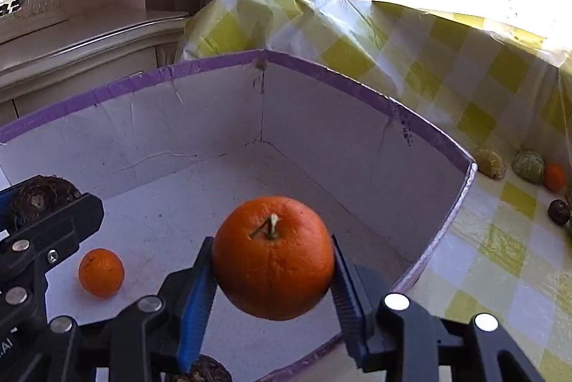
breadth of the round orange fruit seen at column 271, row 250 = 0.040 metres
